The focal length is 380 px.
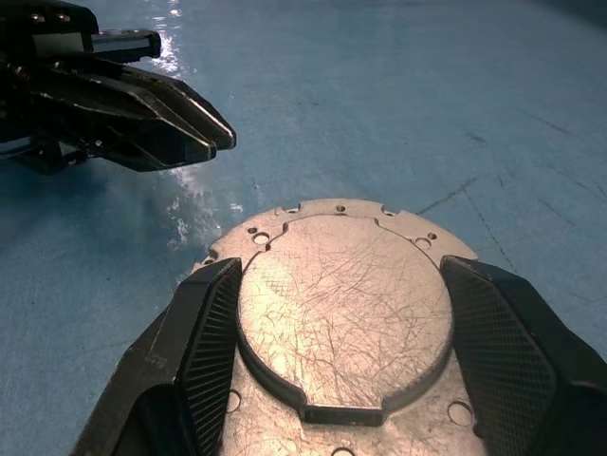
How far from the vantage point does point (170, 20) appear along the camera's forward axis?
1.181 ft

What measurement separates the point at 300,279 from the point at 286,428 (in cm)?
3.6

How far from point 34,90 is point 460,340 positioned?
15.8 cm

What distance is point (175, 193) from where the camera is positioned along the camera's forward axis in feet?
0.619

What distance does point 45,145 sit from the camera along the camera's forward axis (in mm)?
158

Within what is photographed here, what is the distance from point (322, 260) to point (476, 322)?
0.135ft

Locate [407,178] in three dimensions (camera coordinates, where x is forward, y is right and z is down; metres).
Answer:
(0.208, 0.060, -0.028)

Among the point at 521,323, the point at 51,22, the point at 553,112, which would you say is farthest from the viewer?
the point at 553,112

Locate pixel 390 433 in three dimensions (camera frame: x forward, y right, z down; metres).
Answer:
(0.077, 0.019, 0.042)

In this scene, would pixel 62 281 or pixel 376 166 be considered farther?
pixel 376 166

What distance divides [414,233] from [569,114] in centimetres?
23.9

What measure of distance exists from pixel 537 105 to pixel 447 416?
280 mm

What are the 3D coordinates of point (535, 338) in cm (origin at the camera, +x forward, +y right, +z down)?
(6.6, 4.2, 1.9)

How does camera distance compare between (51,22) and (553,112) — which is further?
(553,112)

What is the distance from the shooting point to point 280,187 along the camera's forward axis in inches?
7.75

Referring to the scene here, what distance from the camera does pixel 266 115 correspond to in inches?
9.69

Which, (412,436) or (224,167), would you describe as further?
(224,167)

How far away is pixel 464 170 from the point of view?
216 millimetres

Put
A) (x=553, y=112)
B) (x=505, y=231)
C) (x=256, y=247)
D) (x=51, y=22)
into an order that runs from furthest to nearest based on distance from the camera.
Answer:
(x=553, y=112) > (x=505, y=231) > (x=51, y=22) > (x=256, y=247)

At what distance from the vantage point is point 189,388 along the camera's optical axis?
64 millimetres

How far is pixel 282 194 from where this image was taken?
0.193 metres

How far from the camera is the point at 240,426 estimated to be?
7.9 centimetres

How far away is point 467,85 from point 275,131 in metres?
0.170
